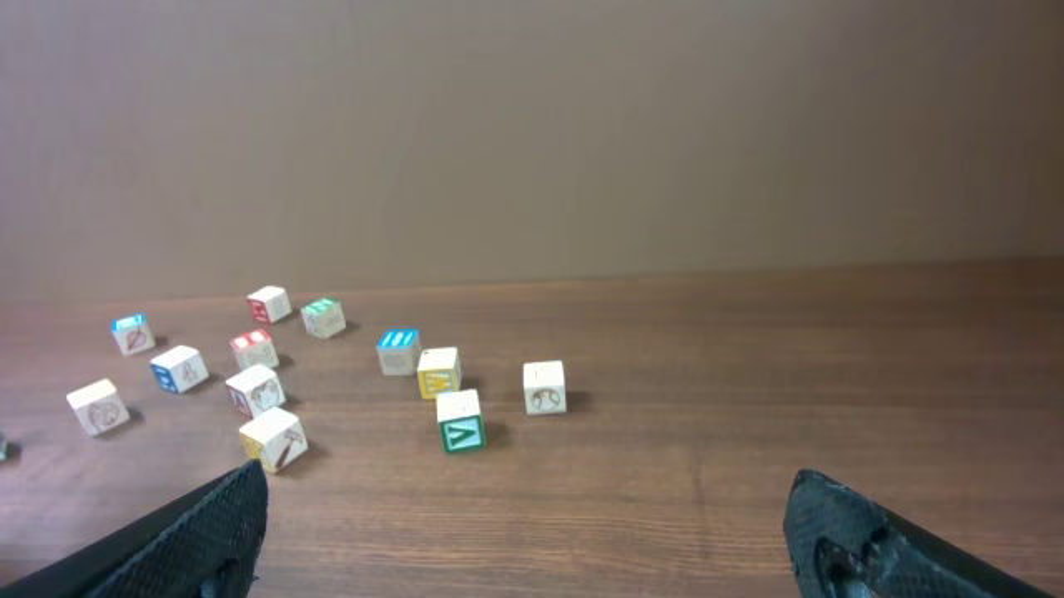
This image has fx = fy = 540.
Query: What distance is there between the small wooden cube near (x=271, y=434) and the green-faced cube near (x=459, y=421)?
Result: 129 millimetres
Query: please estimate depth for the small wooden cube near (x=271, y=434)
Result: 368 millimetres
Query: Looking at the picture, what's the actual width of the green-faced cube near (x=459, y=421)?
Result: 28 millimetres
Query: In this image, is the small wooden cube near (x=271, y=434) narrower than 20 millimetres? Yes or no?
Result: no
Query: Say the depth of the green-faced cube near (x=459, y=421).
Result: 369 millimetres
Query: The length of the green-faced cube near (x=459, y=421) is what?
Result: 40 millimetres
